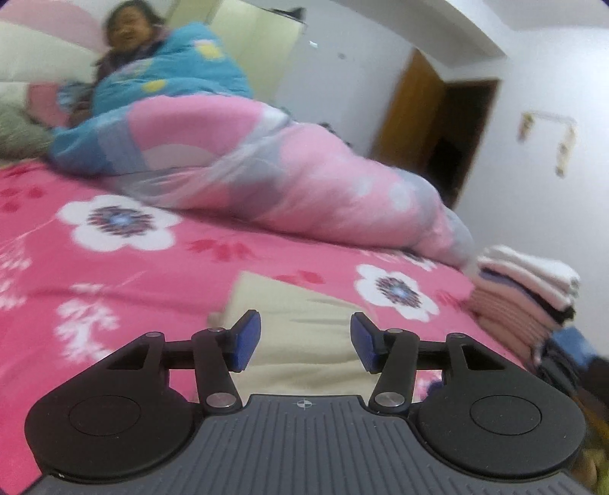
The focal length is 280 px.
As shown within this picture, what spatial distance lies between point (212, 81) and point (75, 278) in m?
0.66

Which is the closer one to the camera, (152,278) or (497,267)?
(152,278)

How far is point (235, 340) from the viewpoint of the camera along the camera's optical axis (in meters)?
0.10

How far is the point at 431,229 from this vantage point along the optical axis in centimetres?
96.2

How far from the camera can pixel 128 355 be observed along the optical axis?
0.07 metres

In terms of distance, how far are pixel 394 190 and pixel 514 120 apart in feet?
5.16

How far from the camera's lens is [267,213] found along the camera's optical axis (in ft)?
2.07

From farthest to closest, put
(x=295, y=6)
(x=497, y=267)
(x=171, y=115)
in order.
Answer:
(x=295, y=6), (x=497, y=267), (x=171, y=115)

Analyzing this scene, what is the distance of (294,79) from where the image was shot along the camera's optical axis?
208.0cm

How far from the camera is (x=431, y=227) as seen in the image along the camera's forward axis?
0.96 meters

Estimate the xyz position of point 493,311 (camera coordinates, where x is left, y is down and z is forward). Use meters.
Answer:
(-0.489, 0.153, 0.623)

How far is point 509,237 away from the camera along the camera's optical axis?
145.6cm

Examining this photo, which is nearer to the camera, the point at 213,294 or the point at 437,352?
the point at 437,352

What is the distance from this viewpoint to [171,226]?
496 millimetres

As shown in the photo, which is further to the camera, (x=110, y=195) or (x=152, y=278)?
(x=110, y=195)

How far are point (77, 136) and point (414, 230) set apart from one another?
97.2cm

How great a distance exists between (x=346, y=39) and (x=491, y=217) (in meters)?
1.90

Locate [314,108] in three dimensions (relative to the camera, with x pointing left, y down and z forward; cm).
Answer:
(-6.6, -121.4, 221.5)

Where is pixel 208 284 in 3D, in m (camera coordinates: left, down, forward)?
(0.137, 0.045, 0.386)

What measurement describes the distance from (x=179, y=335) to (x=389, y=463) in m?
0.28

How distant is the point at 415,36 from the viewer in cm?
203.7

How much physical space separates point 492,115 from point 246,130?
2.07 metres

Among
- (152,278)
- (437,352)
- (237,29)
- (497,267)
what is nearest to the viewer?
(437,352)
